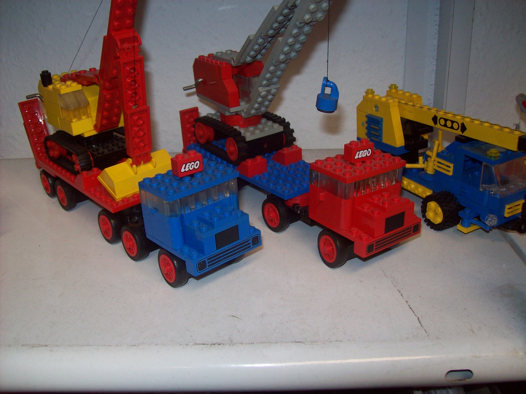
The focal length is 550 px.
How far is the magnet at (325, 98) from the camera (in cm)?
30.7
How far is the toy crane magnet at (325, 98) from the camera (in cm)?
30.7
